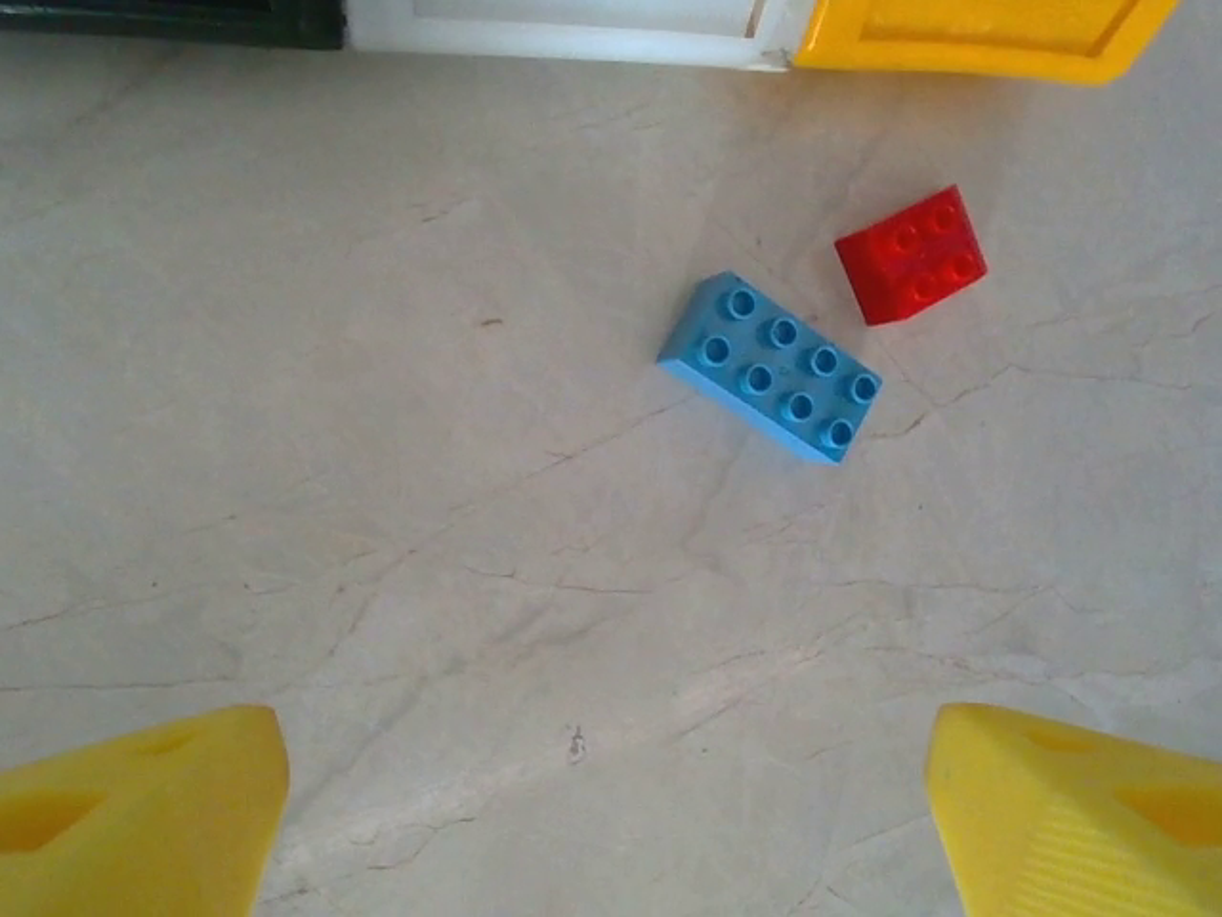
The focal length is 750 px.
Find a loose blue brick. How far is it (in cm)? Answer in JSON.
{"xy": [772, 365], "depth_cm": 22.6}
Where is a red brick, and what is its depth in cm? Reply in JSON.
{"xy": [915, 256], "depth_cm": 23.7}
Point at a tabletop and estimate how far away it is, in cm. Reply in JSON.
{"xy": [382, 476], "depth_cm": 21.6}
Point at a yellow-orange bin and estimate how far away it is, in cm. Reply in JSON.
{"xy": [955, 29], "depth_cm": 21.8}
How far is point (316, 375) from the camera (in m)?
0.21
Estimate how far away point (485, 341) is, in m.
0.22
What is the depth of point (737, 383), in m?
0.22
